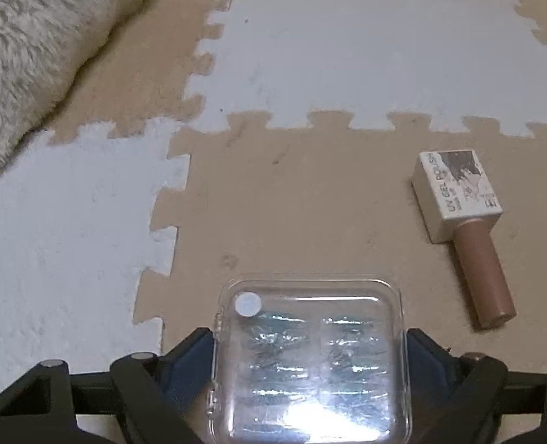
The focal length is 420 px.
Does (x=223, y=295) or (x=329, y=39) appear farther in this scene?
(x=329, y=39)

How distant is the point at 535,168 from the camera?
20.4 centimetres

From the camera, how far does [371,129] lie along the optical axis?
0.225 m

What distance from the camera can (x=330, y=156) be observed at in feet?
0.706

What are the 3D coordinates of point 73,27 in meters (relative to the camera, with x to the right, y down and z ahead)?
(-0.138, -0.132, 0.236)

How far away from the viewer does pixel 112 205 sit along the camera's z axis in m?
0.206

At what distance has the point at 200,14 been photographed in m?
0.312

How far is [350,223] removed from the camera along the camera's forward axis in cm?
19.1

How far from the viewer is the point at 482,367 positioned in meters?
0.090

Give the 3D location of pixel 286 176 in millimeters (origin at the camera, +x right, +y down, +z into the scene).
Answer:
(7, -23, 208)

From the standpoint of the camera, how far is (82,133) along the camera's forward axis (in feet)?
0.786

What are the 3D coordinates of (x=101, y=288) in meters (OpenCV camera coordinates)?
(-0.081, 0.030, 0.180)

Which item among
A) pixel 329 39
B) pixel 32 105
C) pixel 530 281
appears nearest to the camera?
pixel 530 281

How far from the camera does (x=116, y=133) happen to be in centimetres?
23.7

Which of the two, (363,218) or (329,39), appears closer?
(363,218)

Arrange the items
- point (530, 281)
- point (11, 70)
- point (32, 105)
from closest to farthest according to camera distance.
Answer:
point (530, 281) → point (11, 70) → point (32, 105)

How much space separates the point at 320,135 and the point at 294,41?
0.100m

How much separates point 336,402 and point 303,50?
0.232 meters

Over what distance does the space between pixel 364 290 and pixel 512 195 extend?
110 mm

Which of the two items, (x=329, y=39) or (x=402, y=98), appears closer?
(x=402, y=98)

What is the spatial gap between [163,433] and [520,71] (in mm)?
317

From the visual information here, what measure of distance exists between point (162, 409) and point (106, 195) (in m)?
0.158

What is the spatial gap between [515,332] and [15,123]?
29.8 centimetres
